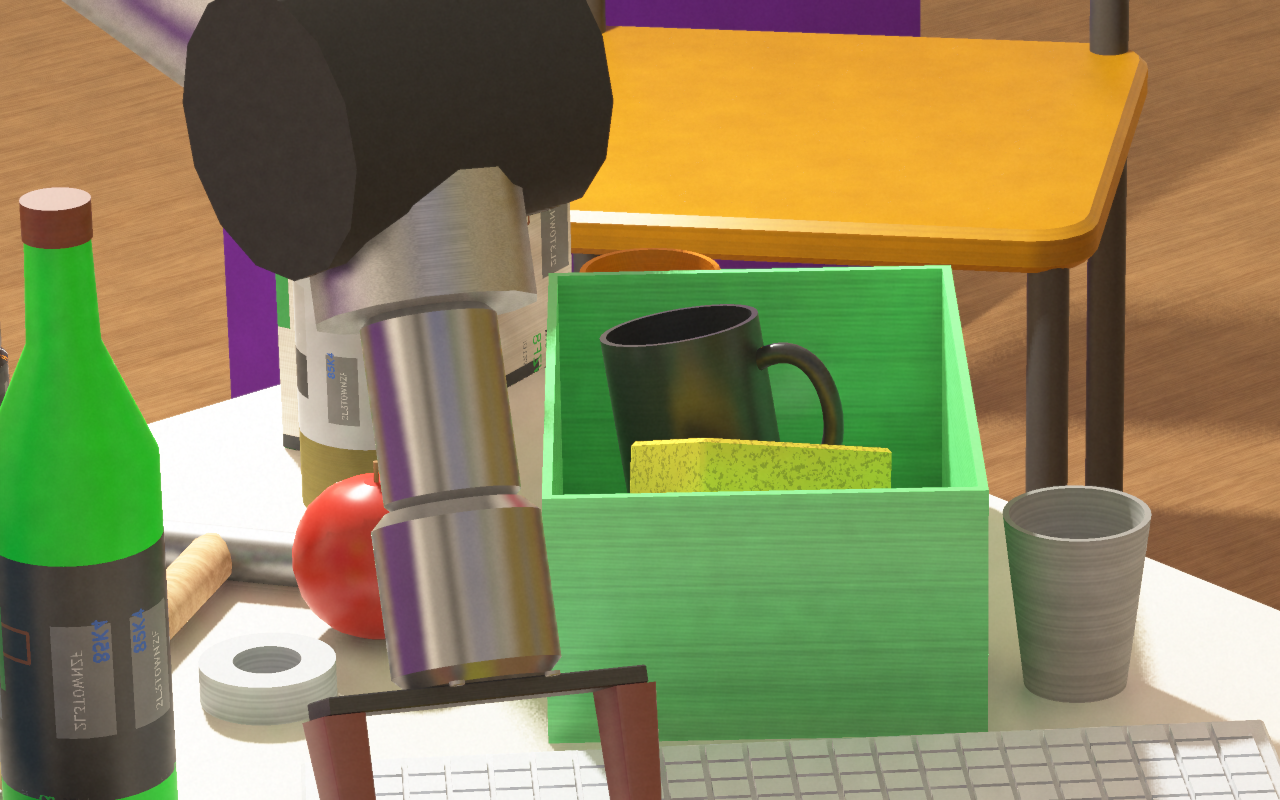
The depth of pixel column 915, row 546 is 2.51 m.
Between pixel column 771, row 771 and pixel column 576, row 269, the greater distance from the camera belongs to pixel column 576, row 269.
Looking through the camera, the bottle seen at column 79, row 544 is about 2.36 m away.
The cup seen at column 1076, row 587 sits 2.55 m from the camera.
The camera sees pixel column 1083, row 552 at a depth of 2.54 m.
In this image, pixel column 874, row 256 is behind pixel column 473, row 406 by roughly 1.87 m.
